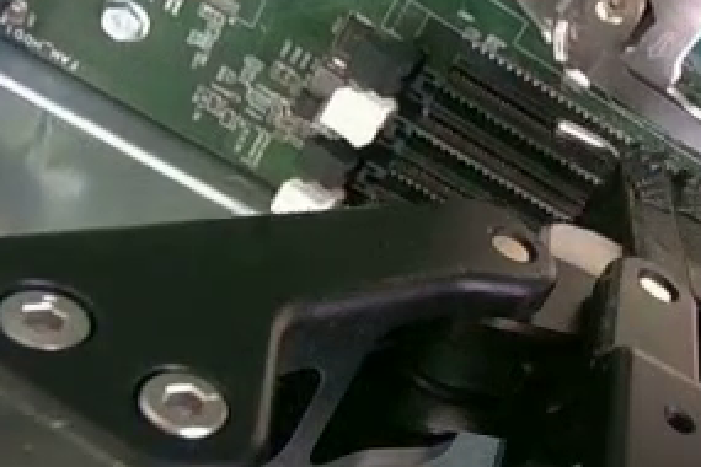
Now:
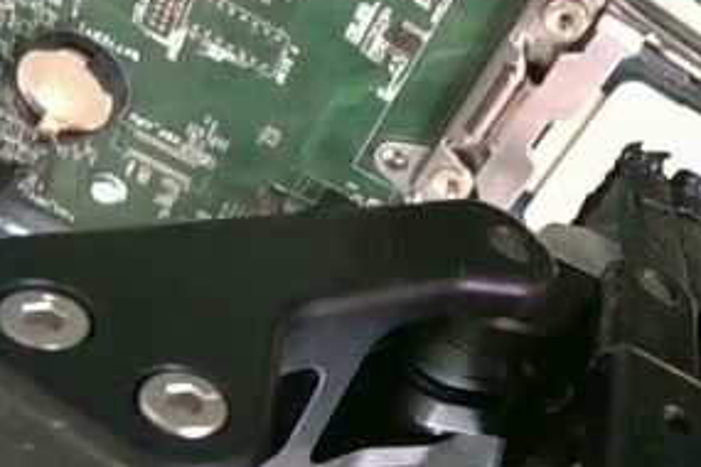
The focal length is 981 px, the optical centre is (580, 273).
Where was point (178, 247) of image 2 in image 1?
on the gripper
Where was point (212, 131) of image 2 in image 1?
out of view
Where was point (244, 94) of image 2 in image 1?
out of view
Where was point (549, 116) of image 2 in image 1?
out of view
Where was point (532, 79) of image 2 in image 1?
out of view
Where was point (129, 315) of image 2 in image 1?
on the gripper
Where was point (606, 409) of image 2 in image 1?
on the gripper
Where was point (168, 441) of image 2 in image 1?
on the gripper
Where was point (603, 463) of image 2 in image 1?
on the gripper
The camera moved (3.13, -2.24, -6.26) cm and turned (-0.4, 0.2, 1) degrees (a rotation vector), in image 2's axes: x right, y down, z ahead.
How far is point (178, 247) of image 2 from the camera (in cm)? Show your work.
Match in image 1: it moves with the camera, so can't triangulate
Depth by eye ~ 8.4 cm
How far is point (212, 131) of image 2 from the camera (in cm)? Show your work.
Match in image 1: out of view, so can't triangulate
Depth by eye ~ 21.3 cm
